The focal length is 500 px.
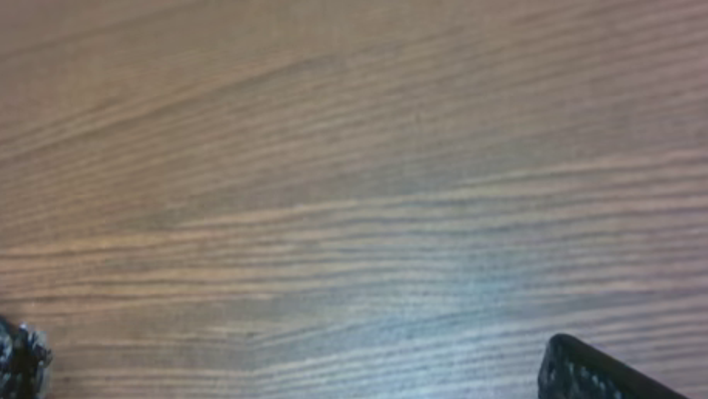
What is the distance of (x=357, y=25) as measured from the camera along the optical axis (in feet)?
1.201

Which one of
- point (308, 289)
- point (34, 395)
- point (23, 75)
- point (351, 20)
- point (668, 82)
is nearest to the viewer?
point (34, 395)

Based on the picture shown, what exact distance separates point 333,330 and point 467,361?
6.7cm

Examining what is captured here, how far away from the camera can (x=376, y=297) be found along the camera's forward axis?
0.270 metres

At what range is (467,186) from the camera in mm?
292

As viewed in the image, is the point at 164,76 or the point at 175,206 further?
the point at 164,76

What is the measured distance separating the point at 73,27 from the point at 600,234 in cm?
45.4

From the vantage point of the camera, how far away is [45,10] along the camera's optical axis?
0.454m

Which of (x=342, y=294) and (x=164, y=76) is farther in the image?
(x=164, y=76)

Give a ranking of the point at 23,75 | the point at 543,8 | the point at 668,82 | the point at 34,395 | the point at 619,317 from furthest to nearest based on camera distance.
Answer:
1. the point at 23,75
2. the point at 543,8
3. the point at 668,82
4. the point at 619,317
5. the point at 34,395

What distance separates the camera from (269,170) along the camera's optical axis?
0.319m

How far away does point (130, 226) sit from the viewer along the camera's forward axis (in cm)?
31.7

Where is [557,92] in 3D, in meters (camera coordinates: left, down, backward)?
(-0.120, -0.065, -0.311)

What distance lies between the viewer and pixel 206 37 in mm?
391

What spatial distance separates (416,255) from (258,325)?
93 millimetres

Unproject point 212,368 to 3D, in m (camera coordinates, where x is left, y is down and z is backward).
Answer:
(0.076, 0.090, -0.266)

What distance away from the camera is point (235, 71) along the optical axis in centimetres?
36.6

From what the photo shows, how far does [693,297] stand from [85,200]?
35.5 cm

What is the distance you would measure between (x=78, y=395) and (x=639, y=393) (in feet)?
0.940

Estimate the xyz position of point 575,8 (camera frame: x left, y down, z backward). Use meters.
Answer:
(-0.144, -0.125, -0.338)

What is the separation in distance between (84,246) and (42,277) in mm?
33

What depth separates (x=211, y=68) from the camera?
0.373 m

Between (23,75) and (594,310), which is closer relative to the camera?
(594,310)
